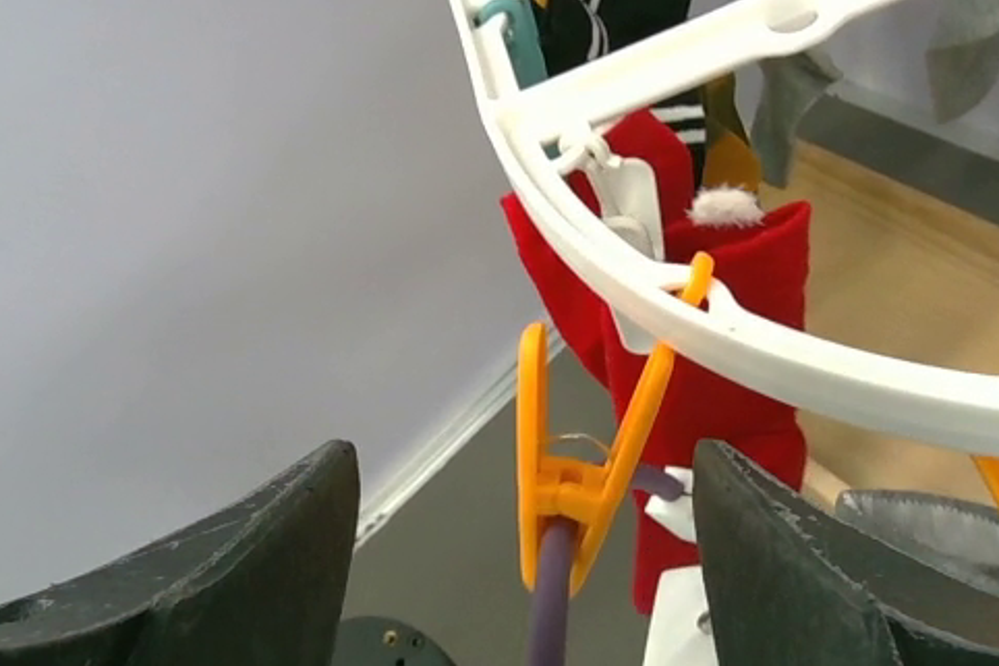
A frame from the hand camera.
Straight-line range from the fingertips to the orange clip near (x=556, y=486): 2 cm.
